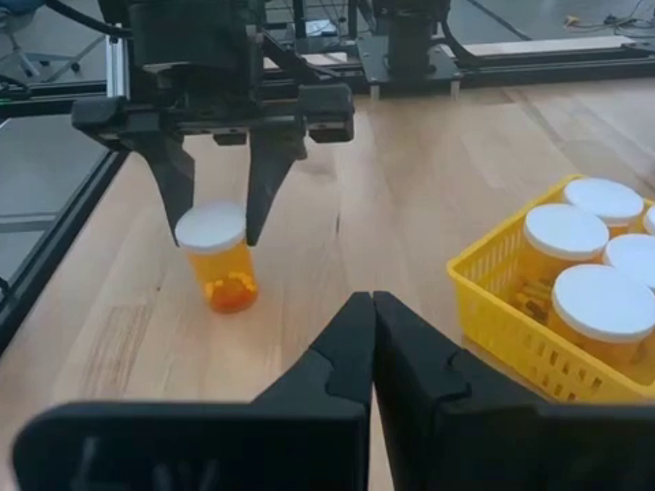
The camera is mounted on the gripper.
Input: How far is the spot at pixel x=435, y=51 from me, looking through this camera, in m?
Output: 0.637
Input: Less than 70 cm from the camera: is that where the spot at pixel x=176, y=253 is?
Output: yep
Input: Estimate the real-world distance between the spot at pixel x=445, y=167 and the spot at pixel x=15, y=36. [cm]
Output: 400.7
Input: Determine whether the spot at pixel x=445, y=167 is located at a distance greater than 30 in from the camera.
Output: nope
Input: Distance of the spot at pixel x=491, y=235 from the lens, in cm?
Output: 27.2
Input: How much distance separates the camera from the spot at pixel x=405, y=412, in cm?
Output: 7.4
